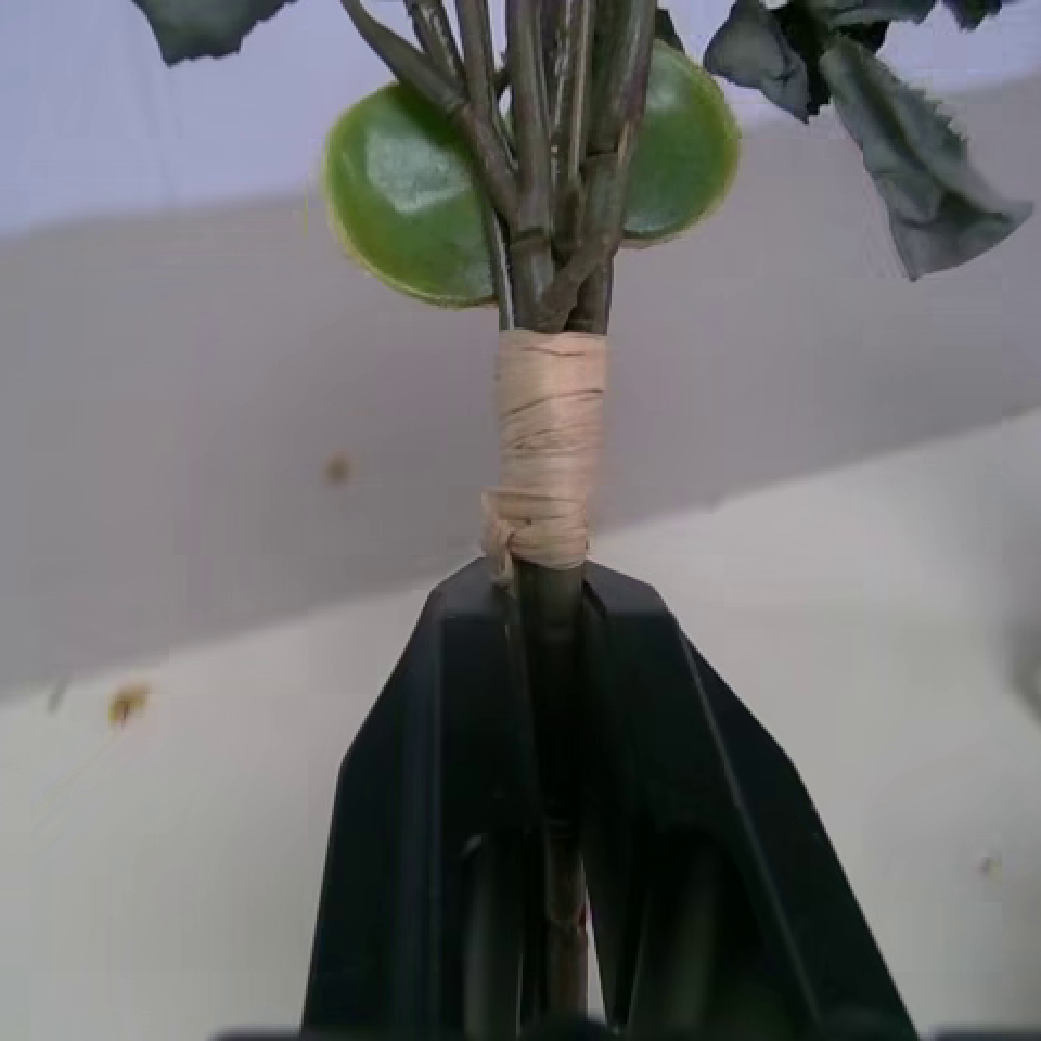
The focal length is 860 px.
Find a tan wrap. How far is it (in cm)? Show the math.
Pixel: (543, 445)
Endpoints: (536, 563), (557, 334)
Size in the image = sqrt((557 - 536)^2 + (563 - 334)^2) = 230 px
Actual size ≈ 2.3 cm
Depth = focal length * actual size / size in the image = 860 * 2.3 / 230 = 8.6 cm
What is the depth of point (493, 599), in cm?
8.2
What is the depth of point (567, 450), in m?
0.085
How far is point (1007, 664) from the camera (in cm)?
29.4
